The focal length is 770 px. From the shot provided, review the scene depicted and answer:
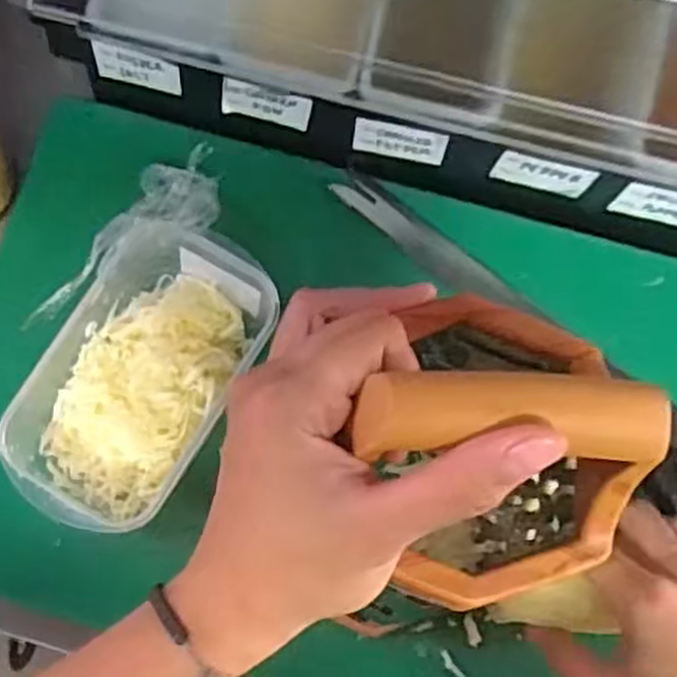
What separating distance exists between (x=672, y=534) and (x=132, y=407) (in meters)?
0.269

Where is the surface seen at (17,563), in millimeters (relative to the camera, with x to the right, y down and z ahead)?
(-186, 130, 413)

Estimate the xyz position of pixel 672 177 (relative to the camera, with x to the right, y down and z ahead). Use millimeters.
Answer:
(163, -76, 451)

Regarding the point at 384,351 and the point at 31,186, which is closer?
the point at 384,351

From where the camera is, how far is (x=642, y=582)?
0.362 m

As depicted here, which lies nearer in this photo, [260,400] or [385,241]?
[260,400]

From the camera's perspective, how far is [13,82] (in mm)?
579

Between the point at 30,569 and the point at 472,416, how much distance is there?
0.307 meters

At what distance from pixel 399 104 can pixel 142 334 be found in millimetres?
181

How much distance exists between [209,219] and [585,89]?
22.7 cm

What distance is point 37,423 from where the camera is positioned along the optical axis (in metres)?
0.394

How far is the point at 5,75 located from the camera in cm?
57.7

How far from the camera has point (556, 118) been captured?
1.476 feet

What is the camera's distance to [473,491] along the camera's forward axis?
0.725 feet

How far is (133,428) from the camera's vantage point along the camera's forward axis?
15.10 inches

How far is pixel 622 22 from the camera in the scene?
1.607 feet

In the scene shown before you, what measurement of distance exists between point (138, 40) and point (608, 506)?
1.102ft

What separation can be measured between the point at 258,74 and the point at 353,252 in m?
0.111

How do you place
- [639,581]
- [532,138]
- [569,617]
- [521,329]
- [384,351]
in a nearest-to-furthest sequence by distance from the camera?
[384,351] → [521,329] → [639,581] → [569,617] → [532,138]

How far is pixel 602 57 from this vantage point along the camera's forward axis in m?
0.499

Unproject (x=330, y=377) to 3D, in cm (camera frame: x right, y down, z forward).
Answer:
(-0.4, 1.3, 23.9)

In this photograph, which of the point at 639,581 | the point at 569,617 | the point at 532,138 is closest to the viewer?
the point at 639,581

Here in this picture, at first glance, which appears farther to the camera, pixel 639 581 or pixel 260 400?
pixel 639 581
